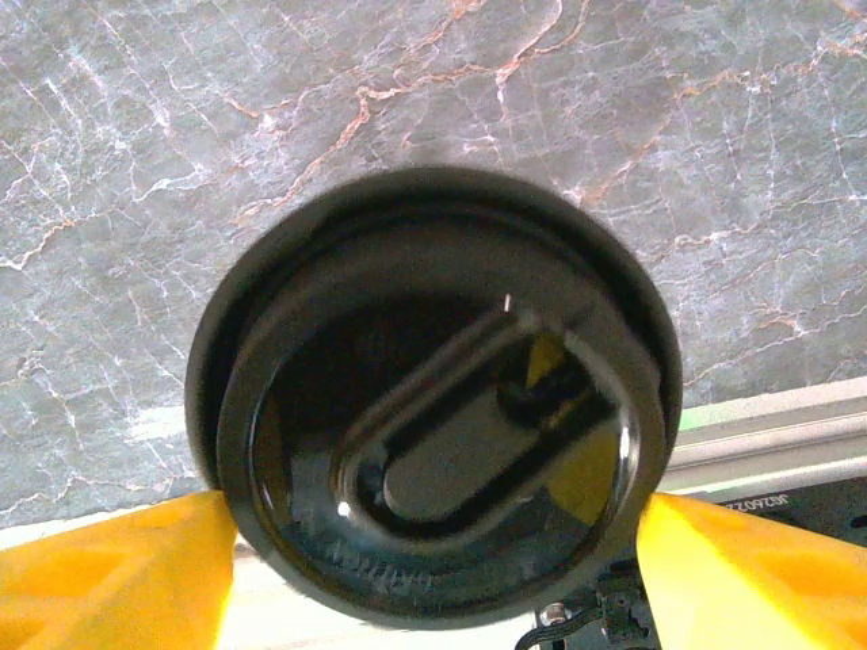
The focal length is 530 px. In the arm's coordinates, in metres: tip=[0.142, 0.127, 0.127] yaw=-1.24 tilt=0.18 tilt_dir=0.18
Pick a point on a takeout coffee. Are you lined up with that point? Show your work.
Takeout coffee: pixel (434, 406)
Going straight down, the gripper lands at: (441, 519)
Offset right in the image ≈ -0.002 m
Offset up in the image ≈ 0.024 m
Image right, in the arm's axes = (cos(yaw), sin(yaw)) = (cos(-1.24), sin(-1.24)) = (0.325, -0.946)
Image up, in the arm's axes = (-sin(yaw), cos(yaw)) = (0.946, 0.325)
Move = offset right · image right + offset up · image up = -0.002 · (0.325, -0.946) + 0.024 · (0.946, 0.325) = (0.022, 0.010) m
Goal = tip + move = (0.142, 0.127) + (0.022, 0.010) = (0.164, 0.137) m
Distance to move = √(0.022² + 0.010²) = 0.024 m
Lined up (within 0.02 m)? 0.024 ≥ 0.02, so no
